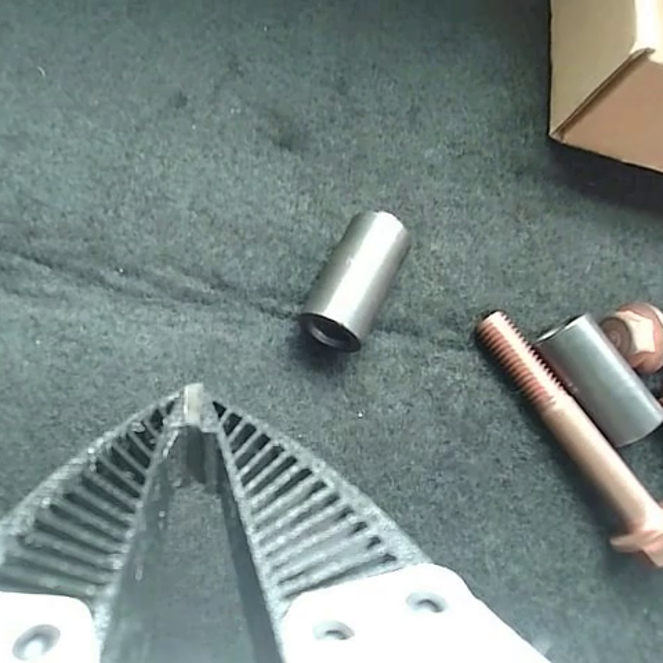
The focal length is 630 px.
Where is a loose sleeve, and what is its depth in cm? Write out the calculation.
Pixel: (354, 281)
Opposite edges: (323, 344), (389, 213)
Apparent size = sqrt((389 - 323)^2 + (344 - 213)^2) = 147 px
Physical size ≈ 3.7 cm
Distance = focal length * physical size / apparent size = 630 * 3.7 / 147 = 15.9 cm
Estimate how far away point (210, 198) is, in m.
0.172
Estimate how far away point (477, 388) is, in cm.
16.9
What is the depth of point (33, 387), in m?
0.146
